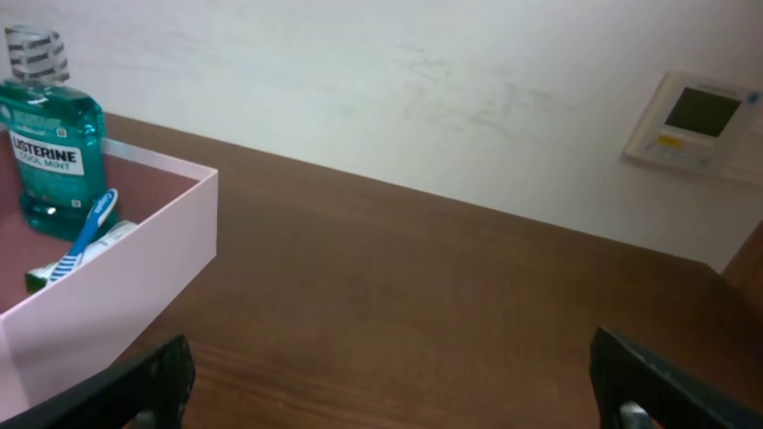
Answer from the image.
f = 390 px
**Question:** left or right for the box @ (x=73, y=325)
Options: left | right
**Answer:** left

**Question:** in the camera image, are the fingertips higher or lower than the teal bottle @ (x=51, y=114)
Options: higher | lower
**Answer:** lower

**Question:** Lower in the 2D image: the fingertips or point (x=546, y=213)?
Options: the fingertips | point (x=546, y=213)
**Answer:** the fingertips

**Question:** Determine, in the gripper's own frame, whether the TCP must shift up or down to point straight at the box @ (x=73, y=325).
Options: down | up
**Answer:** down

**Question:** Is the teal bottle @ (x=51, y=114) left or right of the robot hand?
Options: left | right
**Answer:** left

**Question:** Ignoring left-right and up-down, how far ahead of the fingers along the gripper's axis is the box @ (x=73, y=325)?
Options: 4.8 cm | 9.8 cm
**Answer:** 9.8 cm

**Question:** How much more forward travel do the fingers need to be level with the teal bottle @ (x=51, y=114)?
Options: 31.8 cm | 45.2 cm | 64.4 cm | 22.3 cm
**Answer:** 22.3 cm

